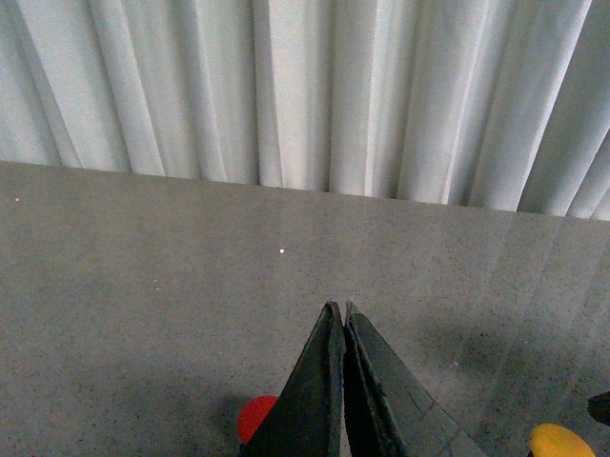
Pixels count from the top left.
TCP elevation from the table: 240mm
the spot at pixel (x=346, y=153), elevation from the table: 92mm
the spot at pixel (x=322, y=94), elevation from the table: 187mm
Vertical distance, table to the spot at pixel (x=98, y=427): 0mm
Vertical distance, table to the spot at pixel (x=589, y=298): 0mm
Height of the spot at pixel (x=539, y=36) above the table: 282mm
